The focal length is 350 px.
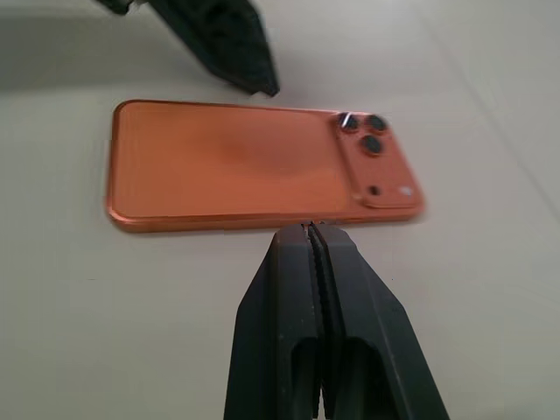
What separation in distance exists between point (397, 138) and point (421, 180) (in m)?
0.04

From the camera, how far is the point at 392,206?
7.01 inches

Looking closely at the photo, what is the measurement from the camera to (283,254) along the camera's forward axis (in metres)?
0.07

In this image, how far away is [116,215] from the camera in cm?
14.3

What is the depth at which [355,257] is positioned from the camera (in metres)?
0.07

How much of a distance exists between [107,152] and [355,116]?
0.14 metres

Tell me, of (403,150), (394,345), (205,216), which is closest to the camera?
(394,345)

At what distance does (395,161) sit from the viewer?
19.8 cm

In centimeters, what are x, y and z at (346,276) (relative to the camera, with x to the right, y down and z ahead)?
(1.4, 1.3, 6.8)

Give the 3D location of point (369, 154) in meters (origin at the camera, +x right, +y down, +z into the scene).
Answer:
(0.053, -0.031, 0.194)

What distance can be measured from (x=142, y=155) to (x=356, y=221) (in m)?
0.11

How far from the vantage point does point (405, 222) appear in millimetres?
184

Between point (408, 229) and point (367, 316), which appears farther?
point (408, 229)

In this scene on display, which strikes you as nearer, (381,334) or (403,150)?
(381,334)

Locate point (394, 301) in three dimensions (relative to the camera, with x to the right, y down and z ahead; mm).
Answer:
(23, 18, 66)

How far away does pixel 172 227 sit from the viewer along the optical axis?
0.483ft

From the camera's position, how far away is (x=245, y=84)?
18.6cm

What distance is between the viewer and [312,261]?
75mm

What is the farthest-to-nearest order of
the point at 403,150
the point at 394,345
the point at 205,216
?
the point at 403,150 > the point at 205,216 > the point at 394,345

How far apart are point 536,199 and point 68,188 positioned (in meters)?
0.27

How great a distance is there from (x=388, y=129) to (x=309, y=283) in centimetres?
17.1

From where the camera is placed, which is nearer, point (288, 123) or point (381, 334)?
point (381, 334)

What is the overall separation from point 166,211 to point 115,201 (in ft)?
0.07
